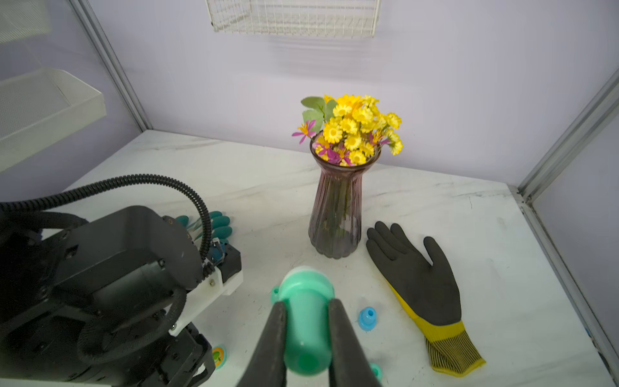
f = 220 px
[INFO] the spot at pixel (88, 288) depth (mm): 124
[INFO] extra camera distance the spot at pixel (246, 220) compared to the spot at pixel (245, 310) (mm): 127
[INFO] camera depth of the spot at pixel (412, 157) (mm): 600
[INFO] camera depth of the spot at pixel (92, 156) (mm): 646
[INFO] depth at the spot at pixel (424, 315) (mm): 334
